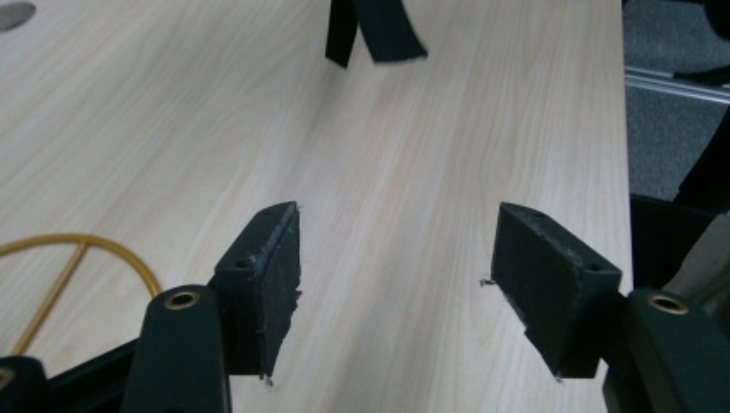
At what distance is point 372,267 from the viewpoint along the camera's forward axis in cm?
19.9

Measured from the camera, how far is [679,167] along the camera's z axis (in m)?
1.033

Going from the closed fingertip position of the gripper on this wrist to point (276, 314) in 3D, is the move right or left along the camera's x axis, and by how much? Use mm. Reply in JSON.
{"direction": "left", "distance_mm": 29}

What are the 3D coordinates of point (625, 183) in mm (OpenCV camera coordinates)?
(155, -14, 221)

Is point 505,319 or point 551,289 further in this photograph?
point 505,319

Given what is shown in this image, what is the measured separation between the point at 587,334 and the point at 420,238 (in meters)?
0.134

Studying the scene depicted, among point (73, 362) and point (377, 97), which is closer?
point (73, 362)

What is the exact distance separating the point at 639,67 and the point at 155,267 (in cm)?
156.2

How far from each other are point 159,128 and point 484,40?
251 millimetres

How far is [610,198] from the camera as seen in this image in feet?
0.708

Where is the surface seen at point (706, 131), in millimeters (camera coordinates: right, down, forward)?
(1005, -222, 1092)

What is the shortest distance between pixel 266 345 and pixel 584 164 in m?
0.225

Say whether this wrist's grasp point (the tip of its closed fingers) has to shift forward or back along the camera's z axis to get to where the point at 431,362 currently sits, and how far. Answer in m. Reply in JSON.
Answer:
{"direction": "forward", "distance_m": 0.060}

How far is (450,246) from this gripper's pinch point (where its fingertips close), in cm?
9.8

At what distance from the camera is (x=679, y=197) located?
475 mm

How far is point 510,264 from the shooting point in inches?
3.90

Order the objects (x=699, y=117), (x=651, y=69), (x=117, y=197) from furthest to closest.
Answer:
(x=651, y=69), (x=699, y=117), (x=117, y=197)

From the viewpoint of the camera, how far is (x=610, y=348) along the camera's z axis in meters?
0.072

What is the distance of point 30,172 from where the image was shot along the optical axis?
0.241 metres

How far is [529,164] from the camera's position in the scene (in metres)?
0.230

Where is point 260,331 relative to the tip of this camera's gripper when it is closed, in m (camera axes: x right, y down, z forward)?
(-0.030, 0.017, -0.040)

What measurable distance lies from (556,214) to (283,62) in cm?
22.1

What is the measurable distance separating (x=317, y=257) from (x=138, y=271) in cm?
9.6

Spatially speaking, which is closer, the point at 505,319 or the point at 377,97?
the point at 505,319

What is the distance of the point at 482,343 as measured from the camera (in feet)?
0.582

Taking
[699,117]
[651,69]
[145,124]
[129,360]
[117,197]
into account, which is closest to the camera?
[129,360]

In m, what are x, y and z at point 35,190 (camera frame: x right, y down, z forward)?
(-0.208, -0.011, 0.233)
